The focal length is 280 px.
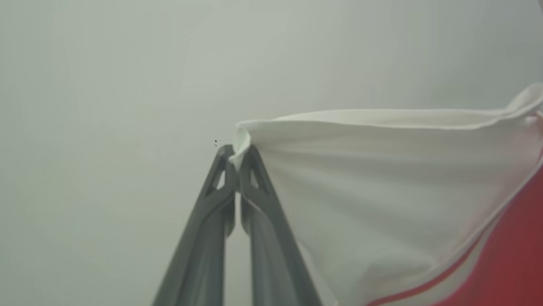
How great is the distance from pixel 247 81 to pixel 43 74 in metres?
0.34

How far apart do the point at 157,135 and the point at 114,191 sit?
0.12 metres

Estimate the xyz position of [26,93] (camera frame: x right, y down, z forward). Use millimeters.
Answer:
(-402, -97, 406)

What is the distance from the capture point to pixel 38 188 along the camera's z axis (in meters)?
0.42

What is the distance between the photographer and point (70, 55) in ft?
1.35

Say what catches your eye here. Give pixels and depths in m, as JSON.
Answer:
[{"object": "pale wall", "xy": [57, 52], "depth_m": 0.408}]

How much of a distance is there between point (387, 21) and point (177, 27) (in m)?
0.39

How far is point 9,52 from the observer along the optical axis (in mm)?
396

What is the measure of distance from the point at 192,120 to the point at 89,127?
0.557ft

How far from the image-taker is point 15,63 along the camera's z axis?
39.9 centimetres

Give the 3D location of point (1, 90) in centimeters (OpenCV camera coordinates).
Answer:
(-44.2, -10.0, 40.0)

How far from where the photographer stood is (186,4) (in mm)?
442

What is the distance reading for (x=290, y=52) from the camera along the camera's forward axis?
486mm

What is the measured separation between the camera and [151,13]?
431mm

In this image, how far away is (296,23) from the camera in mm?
484
